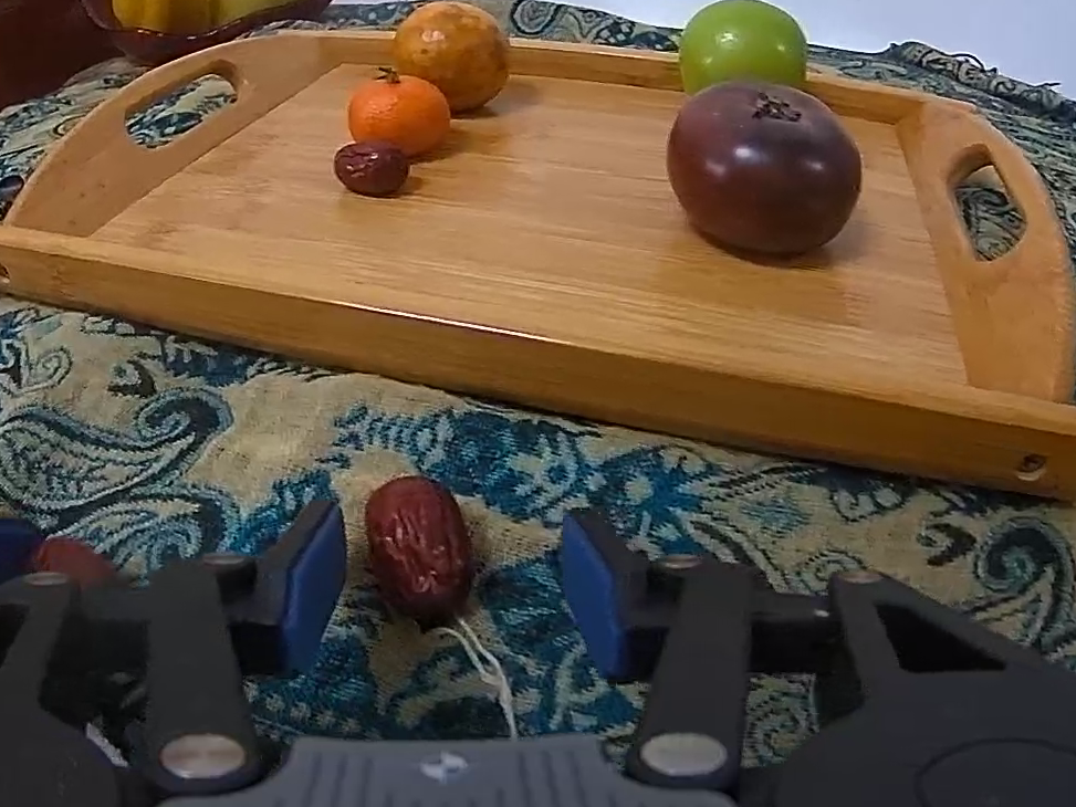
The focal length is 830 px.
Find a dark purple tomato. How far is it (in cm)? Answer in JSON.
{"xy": [761, 163], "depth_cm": 23.3}
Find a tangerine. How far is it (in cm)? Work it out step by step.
Position in the image: (404, 113)
Edge pixels: (349, 97), (449, 127)
Size in pixels = √((449 − 349)² + (127 − 97)²) = 104 px
Physical size ≈ 4.1 cm
Distance from the camera = focal length × physical size ÷ size in pixels = 830 × 4.1 ÷ 104 = 32.7 cm
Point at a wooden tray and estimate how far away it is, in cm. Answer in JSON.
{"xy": [533, 268], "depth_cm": 25.4}
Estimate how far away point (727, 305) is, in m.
0.232
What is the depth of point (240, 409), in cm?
22.1
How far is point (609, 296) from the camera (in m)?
0.238
